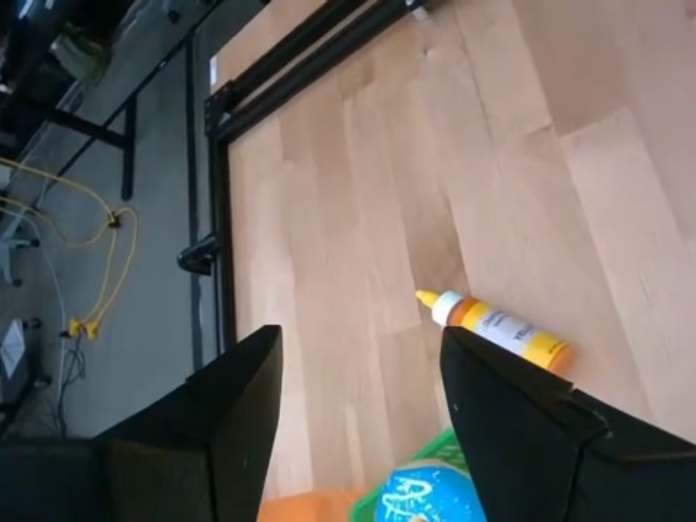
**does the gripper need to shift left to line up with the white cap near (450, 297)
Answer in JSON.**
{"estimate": false}

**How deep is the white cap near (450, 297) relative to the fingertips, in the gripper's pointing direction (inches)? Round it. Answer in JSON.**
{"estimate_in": 9}

